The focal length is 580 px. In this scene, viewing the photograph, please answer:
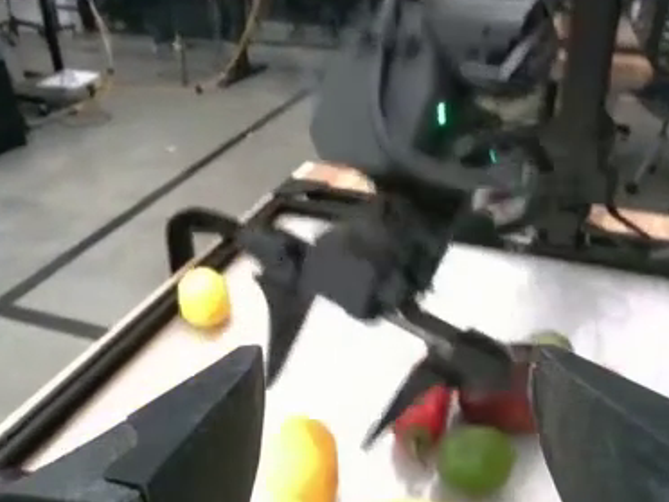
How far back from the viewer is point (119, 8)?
5.046 meters

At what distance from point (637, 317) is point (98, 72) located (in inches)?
185.05

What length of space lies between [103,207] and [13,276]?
0.644 m

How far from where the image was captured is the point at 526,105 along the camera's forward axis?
0.314 m

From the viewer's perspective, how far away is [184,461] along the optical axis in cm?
6.6

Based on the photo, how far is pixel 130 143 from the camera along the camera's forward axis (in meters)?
3.610

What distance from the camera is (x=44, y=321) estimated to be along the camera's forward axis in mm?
2037

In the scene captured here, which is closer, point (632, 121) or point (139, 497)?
point (139, 497)

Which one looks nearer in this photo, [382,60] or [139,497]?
[139,497]

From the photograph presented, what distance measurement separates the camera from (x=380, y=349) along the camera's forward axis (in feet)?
1.809

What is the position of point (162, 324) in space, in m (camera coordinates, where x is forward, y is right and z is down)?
(0.579, -0.171, 0.074)

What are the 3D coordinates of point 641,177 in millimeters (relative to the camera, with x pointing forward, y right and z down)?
(2979, 1582, -379)

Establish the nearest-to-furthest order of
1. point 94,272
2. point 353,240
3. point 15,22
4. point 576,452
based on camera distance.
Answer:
point 576,452, point 353,240, point 94,272, point 15,22

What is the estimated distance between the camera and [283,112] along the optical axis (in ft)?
13.759

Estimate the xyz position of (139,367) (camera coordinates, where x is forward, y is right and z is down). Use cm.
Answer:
(52.4, -17.6, 10.6)

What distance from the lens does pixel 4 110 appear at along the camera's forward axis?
3370 mm

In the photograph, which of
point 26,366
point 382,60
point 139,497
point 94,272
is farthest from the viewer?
point 94,272

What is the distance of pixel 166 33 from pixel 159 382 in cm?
512.0

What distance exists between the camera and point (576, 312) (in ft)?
1.996

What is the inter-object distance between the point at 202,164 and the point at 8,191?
0.994 meters

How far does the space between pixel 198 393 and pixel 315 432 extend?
0.335 meters

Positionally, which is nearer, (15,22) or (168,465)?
(168,465)

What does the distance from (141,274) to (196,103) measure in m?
2.353
